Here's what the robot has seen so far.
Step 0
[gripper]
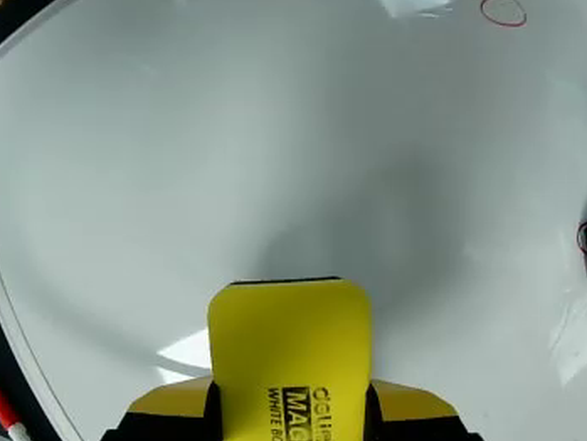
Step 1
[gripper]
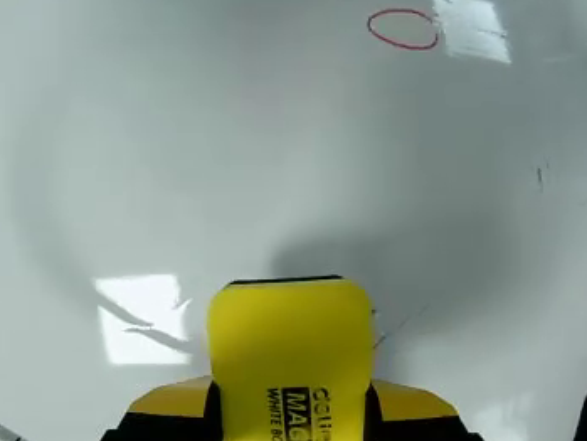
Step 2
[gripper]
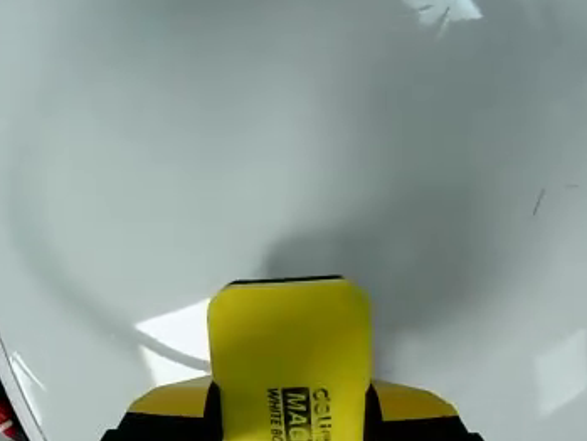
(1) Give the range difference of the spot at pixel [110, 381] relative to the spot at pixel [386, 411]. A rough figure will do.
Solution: ~3 in
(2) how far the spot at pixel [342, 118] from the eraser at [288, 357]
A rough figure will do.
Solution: ~5 in
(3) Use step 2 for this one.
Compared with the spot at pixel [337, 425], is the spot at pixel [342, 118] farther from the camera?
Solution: Yes
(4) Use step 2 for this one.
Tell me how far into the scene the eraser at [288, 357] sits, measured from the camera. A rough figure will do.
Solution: ~4 in
